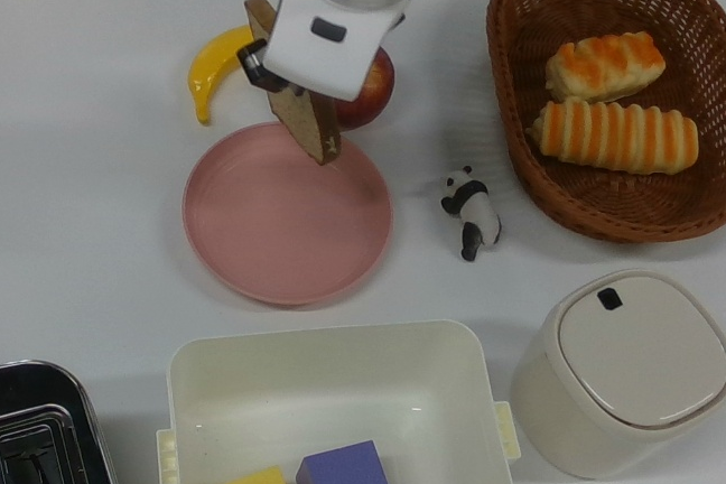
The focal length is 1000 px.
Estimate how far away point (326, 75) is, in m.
0.612
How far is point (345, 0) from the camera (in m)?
0.597
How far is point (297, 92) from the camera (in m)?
0.813
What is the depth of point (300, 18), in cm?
60.8
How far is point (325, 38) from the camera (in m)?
0.610
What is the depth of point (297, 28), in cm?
60.9
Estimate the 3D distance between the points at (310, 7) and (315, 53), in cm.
2.7
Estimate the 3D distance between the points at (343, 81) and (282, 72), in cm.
3.8
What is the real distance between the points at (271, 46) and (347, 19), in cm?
4.9
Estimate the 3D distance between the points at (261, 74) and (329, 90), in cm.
12.3
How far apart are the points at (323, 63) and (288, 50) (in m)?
0.023
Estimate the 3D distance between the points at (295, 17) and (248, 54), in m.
0.124
